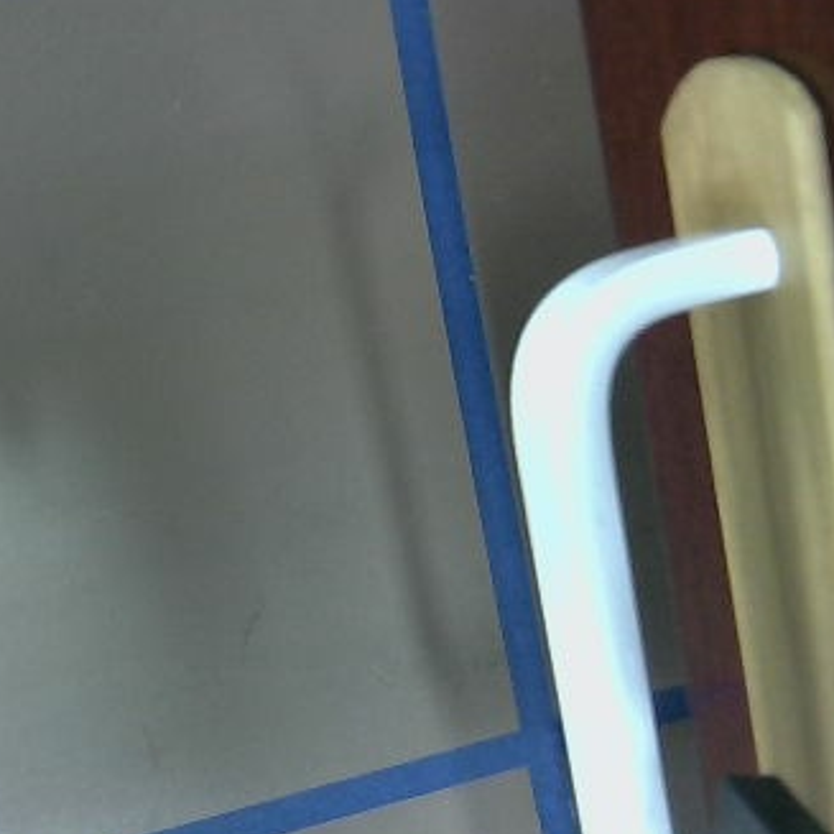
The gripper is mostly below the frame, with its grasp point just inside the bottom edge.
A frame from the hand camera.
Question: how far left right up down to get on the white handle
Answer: right: 2.6 centimetres and up: 6.6 centimetres

